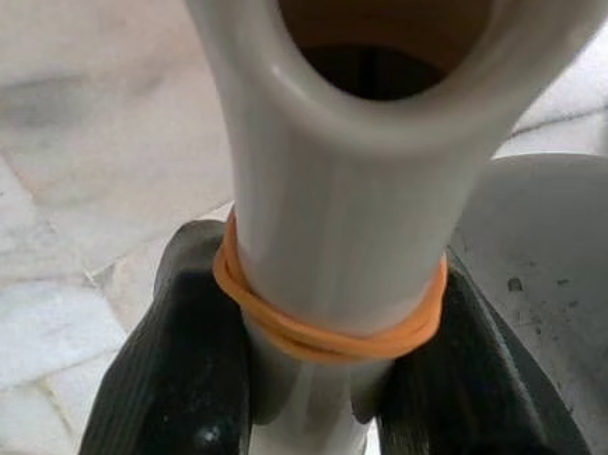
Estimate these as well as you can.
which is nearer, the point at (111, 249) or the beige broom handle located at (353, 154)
The beige broom handle located at (353, 154).
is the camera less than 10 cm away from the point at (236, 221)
Yes.
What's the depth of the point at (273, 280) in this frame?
~5.9 cm.
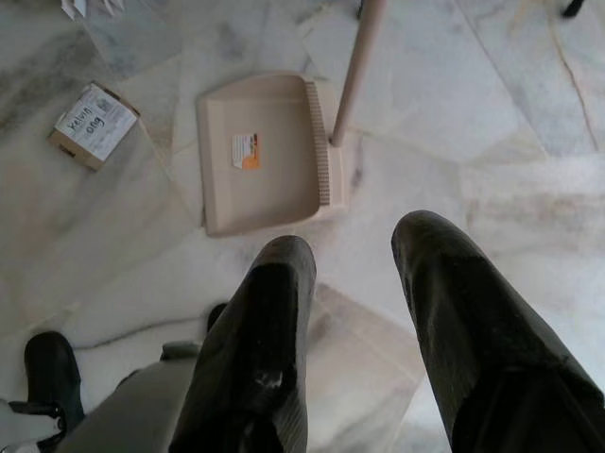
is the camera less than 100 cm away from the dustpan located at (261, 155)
Yes.
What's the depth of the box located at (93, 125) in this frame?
~61.9 cm.
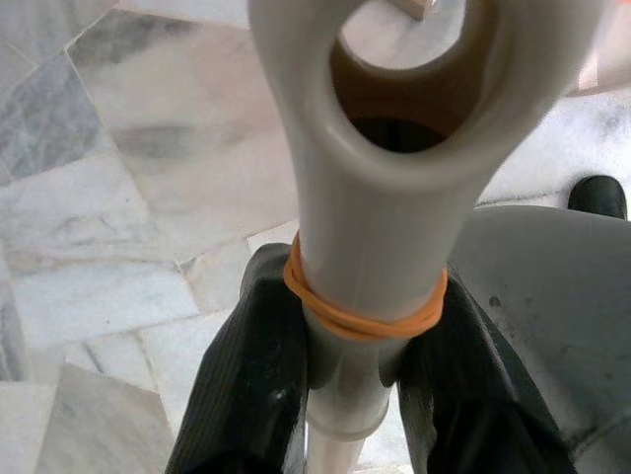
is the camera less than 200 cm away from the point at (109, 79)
Yes.
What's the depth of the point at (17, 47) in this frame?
~70.5 cm.
